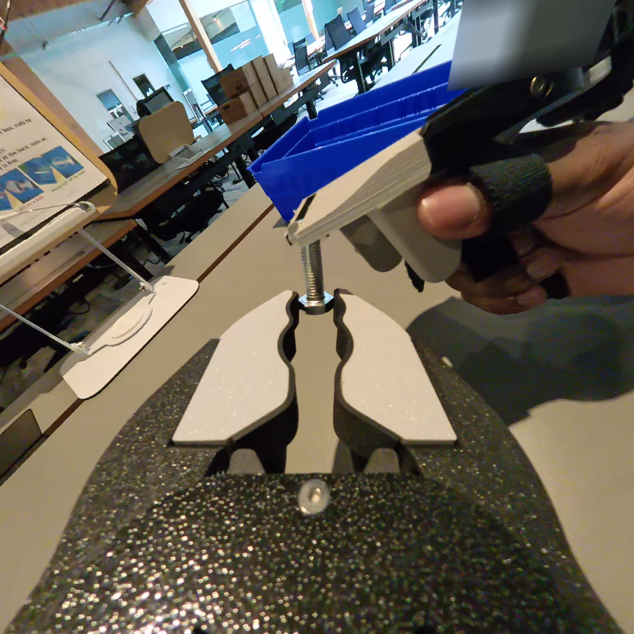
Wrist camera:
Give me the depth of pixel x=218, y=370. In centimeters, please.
8.2 centimeters from the camera.
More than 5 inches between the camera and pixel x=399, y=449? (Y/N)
N
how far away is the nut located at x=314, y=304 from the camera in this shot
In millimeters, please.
129 millimeters.
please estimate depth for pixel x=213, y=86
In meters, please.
Close to 2.376 meters.
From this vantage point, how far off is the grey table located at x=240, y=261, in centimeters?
Maybe 45.2 centimeters.
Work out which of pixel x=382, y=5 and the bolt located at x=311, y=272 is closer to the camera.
The bolt located at x=311, y=272 is the nearer one.
